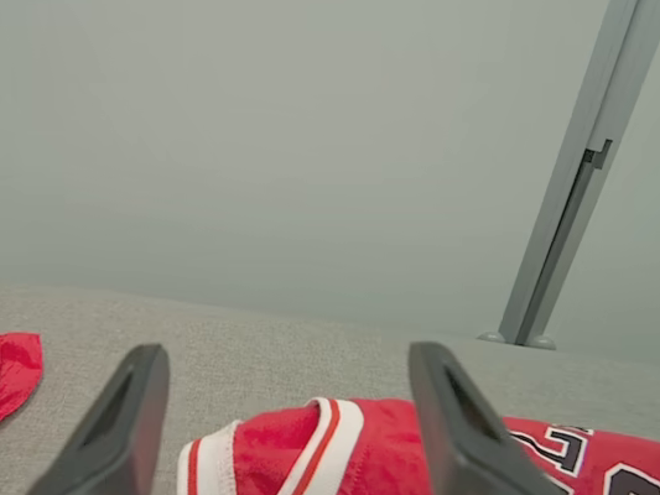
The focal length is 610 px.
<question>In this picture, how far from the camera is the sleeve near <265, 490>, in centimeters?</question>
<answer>20.6 cm</answer>
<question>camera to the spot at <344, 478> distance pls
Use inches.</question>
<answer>8.1 in</answer>
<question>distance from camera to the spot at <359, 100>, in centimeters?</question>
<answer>69.2 cm</answer>
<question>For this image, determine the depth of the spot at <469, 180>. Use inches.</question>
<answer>28.7 in</answer>
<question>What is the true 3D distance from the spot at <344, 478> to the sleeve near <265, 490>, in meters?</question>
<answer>0.029 m</answer>
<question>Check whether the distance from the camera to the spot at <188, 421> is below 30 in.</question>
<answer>yes</answer>
